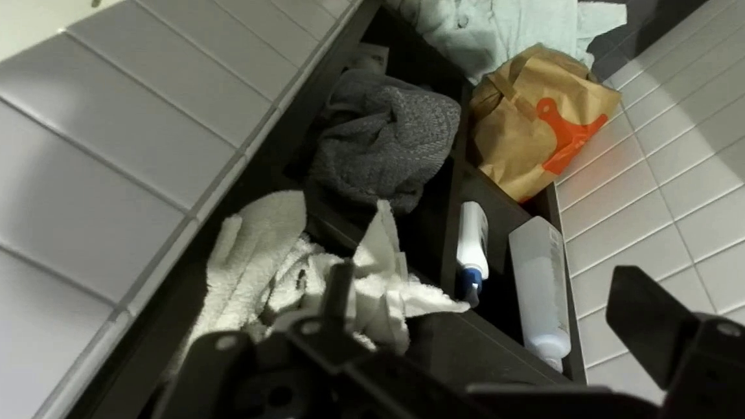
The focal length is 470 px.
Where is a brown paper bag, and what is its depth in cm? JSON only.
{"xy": [517, 129], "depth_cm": 68.0}
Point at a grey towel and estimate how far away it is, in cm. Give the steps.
Location: (392, 138)
Edges: (357, 213), (403, 81)
Span in the image = √((403 − 357)² + (213 − 81)²) = 140 px
Actual span ≈ 16.9 cm
Distance = focal length × actual span ÷ span in the image = 470 × 16.9 ÷ 140 = 56.7 cm
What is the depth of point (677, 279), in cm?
51.2
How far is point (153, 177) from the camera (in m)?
0.27
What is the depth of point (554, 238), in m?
0.62
